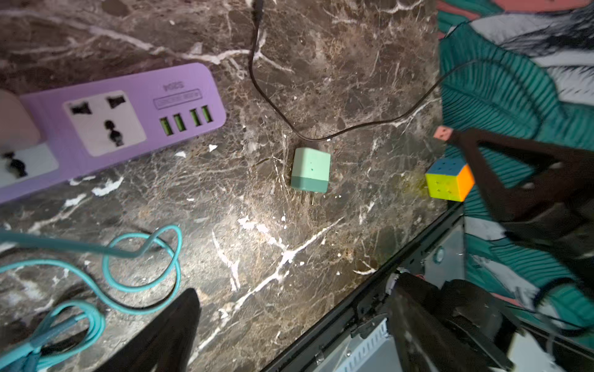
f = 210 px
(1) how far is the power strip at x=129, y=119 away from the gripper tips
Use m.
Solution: 0.154 metres
